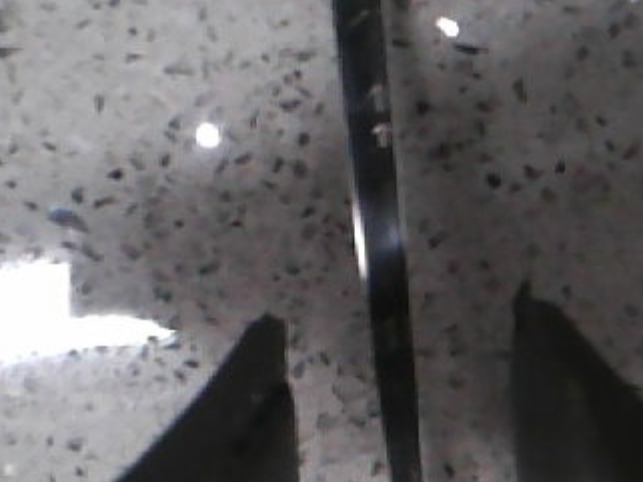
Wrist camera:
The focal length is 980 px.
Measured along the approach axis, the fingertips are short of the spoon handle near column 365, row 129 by 0.033 m.
